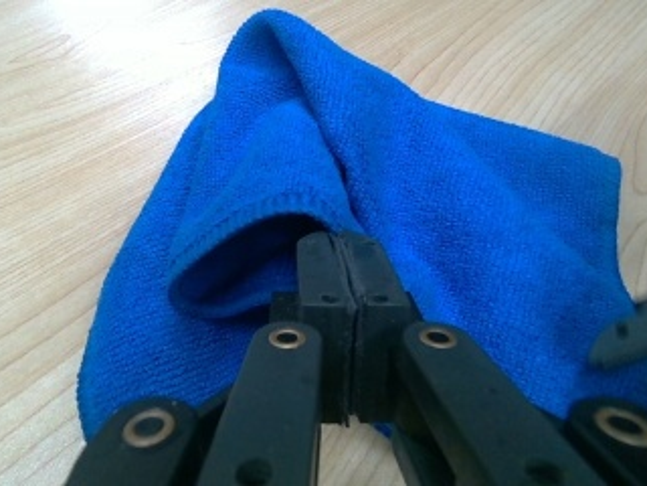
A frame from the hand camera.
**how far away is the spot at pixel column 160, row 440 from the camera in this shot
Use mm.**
Somewhere near 54 mm.

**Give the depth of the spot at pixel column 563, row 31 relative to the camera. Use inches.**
Somewhere near 10.9 in.

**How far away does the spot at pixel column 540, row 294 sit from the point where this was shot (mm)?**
The camera is 125 mm from the spot at pixel column 540, row 294.

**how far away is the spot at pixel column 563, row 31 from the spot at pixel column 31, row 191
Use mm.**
Just about 304 mm.

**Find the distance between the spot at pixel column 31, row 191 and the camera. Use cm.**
17.2 cm, roughly.

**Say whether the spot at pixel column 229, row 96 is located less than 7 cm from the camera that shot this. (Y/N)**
N

